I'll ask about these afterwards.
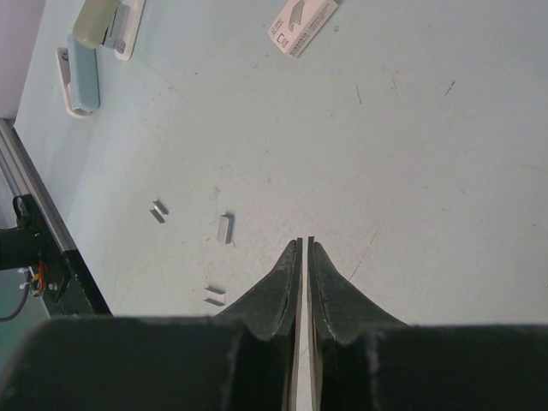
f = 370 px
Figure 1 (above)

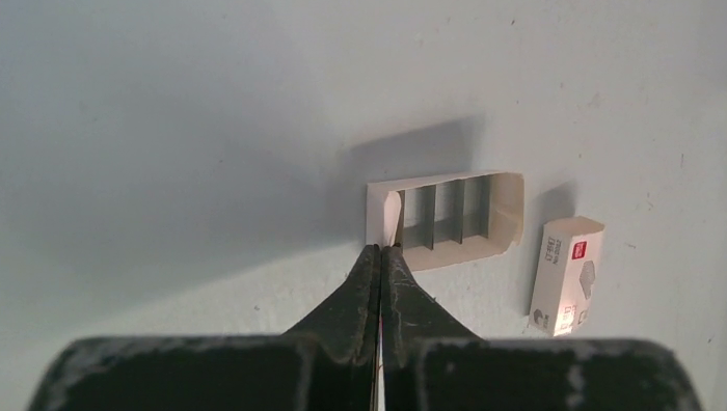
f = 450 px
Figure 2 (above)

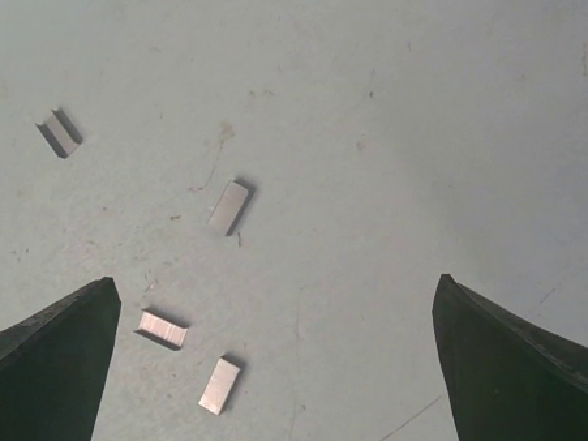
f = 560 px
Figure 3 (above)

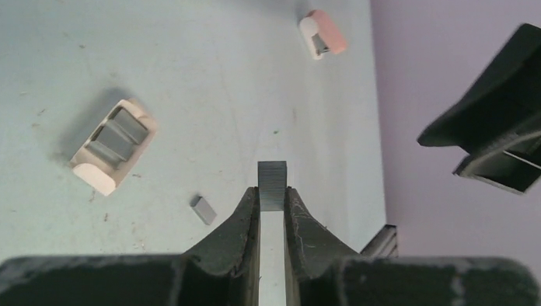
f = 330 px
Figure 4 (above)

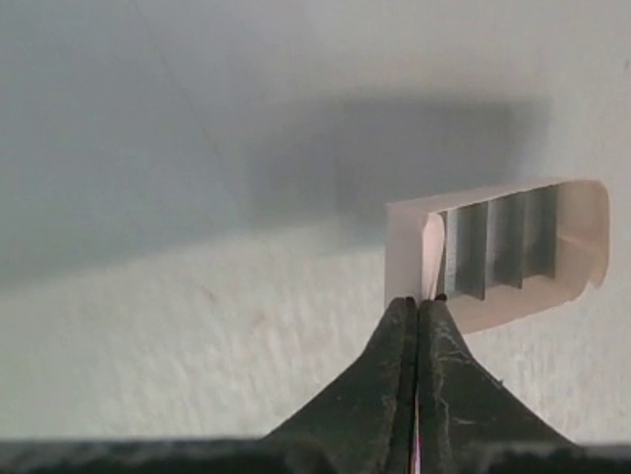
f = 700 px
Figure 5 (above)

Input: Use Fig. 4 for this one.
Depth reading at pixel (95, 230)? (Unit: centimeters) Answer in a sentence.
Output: Pixel (95, 230) sits 23.1 cm from the camera.
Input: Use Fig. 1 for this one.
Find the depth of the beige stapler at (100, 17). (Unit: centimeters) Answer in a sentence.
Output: The depth of the beige stapler at (100, 17) is 42.5 cm.
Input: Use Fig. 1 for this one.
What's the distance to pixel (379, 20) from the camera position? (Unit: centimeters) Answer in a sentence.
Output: The camera sees pixel (379, 20) at a depth of 26.3 cm.
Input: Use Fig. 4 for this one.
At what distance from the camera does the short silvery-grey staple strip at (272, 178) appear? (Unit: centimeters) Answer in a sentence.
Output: The short silvery-grey staple strip at (272, 178) sits 14.1 cm from the camera.
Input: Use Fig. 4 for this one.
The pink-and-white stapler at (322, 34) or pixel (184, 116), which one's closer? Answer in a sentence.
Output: Weighing pixel (184, 116) against the pink-and-white stapler at (322, 34) for camera distance, the nearer is pixel (184, 116).
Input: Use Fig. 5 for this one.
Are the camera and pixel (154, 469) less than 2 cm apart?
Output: No.
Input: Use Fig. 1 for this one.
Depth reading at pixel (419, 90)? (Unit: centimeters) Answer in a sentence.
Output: Pixel (419, 90) has a depth from the camera of 24.6 cm.
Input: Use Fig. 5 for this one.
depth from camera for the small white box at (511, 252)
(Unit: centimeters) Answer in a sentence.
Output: The distance from the camera to the small white box at (511, 252) is 16.7 cm.
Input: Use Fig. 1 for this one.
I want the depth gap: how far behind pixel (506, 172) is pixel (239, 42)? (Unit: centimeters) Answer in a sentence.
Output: Along the viewing axis, pixel (239, 42) lies beyond pixel (506, 172) by 14.0 cm.
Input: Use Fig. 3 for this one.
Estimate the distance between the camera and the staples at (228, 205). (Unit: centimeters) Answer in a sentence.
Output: Along the camera's viewing axis, the staples at (228, 205) are 28.7 cm out.
